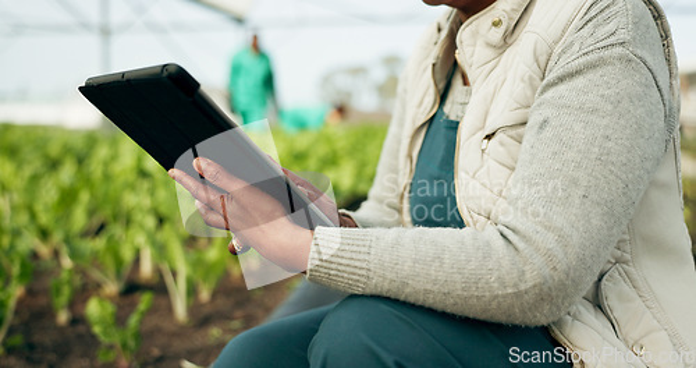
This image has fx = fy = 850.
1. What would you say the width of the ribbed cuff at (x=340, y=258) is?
2.8 inches
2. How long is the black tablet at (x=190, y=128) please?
10.8 inches
